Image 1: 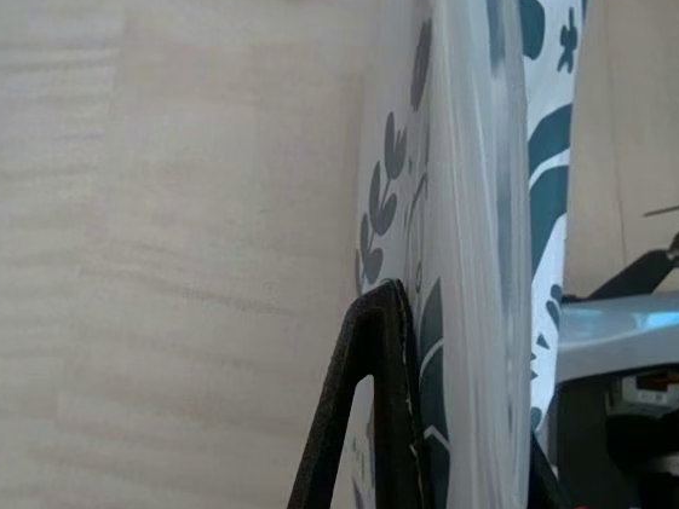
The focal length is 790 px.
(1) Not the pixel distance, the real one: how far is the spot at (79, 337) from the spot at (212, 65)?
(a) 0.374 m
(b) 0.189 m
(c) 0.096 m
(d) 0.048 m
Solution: c
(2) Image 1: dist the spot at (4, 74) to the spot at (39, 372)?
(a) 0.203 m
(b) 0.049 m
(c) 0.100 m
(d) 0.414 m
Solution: c
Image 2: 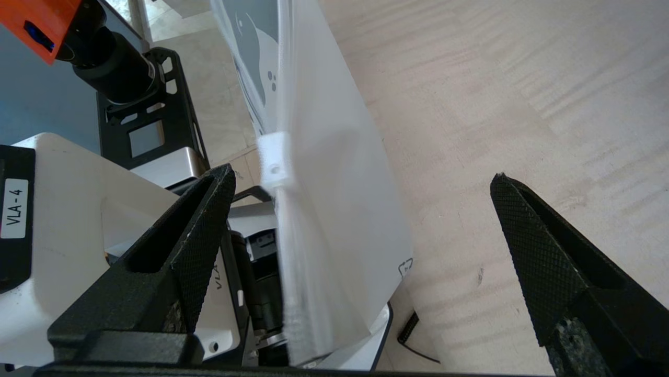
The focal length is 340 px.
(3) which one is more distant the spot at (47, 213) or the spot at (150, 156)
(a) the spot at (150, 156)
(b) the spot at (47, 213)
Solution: a
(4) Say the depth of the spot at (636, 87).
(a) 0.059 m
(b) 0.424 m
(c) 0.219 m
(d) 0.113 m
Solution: c
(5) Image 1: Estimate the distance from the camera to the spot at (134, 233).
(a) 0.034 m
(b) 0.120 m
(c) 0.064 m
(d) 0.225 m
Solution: d
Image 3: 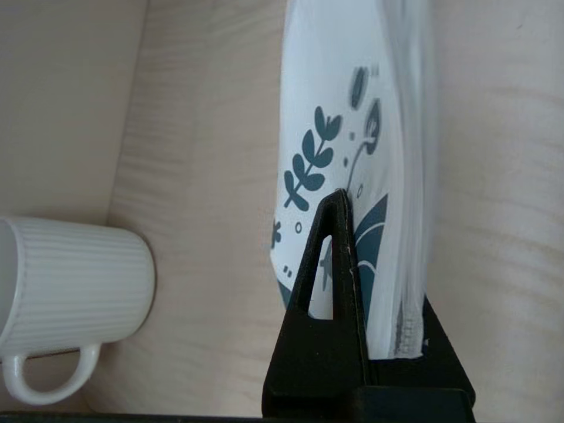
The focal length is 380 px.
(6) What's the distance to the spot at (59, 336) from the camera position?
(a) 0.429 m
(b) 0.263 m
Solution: b
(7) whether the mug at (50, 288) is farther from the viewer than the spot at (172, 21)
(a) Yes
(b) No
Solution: b
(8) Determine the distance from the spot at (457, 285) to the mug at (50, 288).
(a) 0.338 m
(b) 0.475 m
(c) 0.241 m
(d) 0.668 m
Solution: c
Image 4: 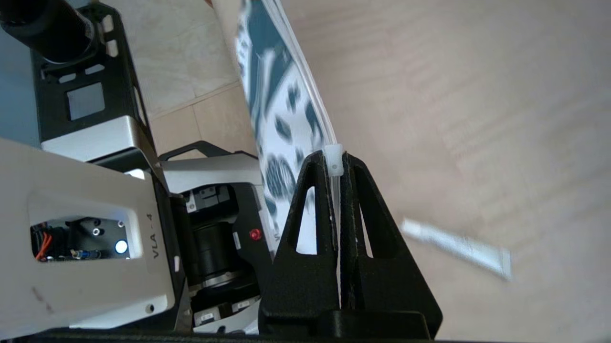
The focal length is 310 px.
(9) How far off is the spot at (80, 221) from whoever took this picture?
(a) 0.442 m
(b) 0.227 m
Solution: a
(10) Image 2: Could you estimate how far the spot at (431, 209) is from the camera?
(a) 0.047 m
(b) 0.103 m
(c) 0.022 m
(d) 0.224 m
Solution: d
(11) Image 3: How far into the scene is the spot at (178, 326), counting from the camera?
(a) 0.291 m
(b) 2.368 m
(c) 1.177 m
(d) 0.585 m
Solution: a
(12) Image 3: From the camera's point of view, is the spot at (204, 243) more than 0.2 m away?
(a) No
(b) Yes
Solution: b
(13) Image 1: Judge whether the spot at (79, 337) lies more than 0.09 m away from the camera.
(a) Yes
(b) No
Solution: a
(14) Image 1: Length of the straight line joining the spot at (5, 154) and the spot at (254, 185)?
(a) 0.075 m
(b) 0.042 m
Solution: a
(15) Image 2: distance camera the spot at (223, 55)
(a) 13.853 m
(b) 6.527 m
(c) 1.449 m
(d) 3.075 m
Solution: c
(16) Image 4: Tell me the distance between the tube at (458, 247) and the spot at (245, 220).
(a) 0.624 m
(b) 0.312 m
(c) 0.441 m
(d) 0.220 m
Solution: a
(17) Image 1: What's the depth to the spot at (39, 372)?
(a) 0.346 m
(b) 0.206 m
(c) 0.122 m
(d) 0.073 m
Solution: b
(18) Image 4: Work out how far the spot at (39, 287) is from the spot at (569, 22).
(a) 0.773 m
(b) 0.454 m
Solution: b
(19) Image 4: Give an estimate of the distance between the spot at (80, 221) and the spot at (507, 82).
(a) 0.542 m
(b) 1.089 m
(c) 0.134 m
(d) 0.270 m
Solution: a
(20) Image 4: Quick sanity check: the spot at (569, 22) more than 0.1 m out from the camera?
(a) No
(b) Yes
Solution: b
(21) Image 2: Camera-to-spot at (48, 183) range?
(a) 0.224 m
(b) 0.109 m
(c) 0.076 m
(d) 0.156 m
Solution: a
